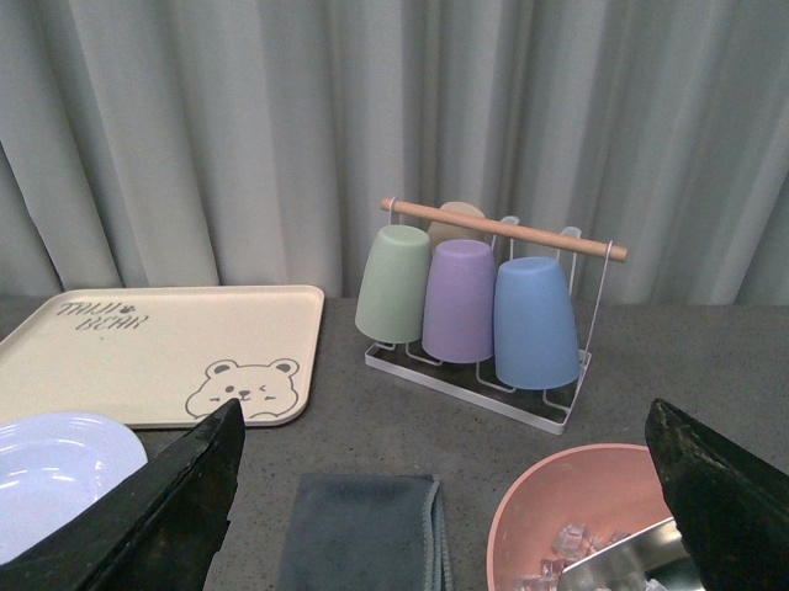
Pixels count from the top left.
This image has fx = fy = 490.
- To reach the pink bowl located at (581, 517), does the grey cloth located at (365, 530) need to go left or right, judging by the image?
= right
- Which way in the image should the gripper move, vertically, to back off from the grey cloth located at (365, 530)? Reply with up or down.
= up
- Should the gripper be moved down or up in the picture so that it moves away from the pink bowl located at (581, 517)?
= up
